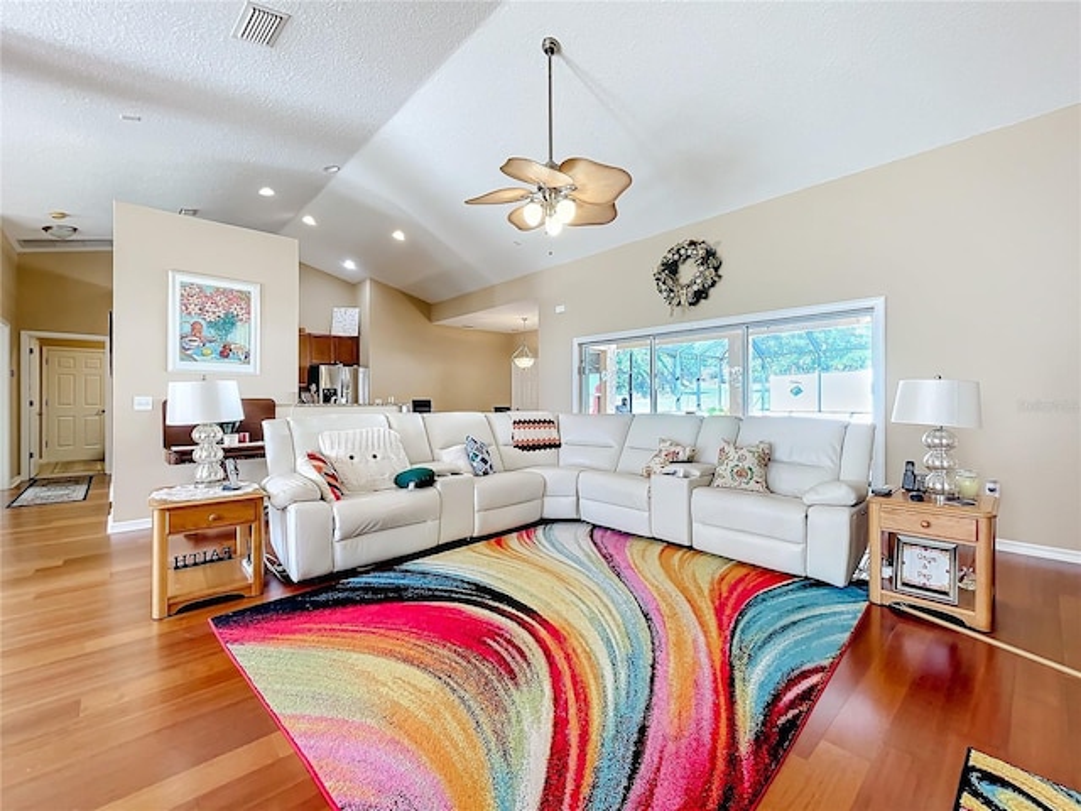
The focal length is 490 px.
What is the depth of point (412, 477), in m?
3.508
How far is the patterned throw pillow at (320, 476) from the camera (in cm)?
321.5
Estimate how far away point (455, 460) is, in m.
4.152
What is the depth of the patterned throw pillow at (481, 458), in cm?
416.4
